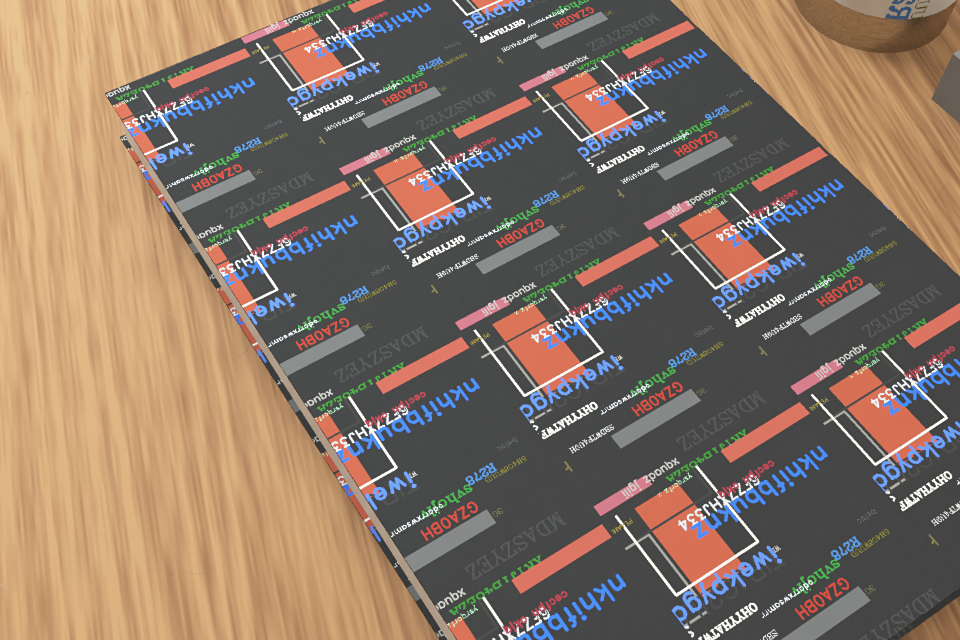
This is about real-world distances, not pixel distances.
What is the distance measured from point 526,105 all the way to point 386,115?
0.137 feet

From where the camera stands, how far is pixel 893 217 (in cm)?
33.5

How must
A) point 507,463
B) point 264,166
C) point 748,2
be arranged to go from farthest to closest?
point 748,2, point 264,166, point 507,463

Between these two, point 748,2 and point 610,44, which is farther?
point 748,2

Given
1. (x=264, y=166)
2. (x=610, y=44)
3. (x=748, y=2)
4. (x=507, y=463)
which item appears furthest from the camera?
(x=748, y=2)

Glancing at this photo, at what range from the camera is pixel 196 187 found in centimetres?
33.6

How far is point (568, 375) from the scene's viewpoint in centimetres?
30.4

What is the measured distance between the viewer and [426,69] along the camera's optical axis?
363 mm

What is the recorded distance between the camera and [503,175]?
34.0cm

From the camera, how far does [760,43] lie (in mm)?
401

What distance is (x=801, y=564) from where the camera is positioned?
278mm

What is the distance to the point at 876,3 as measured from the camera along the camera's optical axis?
38.3cm

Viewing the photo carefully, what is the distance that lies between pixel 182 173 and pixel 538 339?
11.4cm

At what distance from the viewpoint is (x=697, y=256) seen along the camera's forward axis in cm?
32.6

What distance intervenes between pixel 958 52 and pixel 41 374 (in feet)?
0.953

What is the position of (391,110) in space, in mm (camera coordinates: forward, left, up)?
(353, 26, 62)

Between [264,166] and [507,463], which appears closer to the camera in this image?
[507,463]

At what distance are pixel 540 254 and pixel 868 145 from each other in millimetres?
124

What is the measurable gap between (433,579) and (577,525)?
1.43 inches

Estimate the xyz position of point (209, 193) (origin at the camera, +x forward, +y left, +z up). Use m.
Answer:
(0.335, 0.076, 0.036)

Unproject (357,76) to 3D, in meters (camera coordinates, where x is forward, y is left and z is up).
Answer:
(0.361, 0.037, 0.074)

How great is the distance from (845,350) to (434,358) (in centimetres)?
10.7

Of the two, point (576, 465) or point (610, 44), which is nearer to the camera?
point (576, 465)
